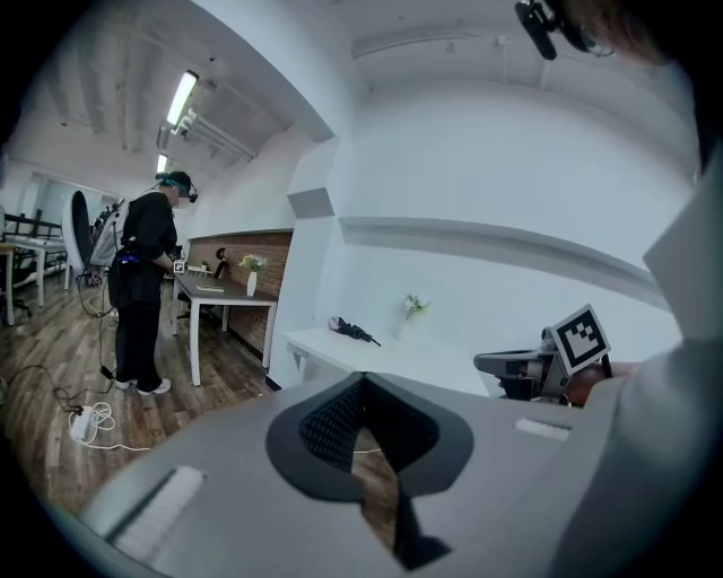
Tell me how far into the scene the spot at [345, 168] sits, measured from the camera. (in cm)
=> roughly 112.7 cm
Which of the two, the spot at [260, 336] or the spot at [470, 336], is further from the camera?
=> the spot at [260, 336]
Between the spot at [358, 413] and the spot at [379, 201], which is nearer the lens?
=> the spot at [358, 413]
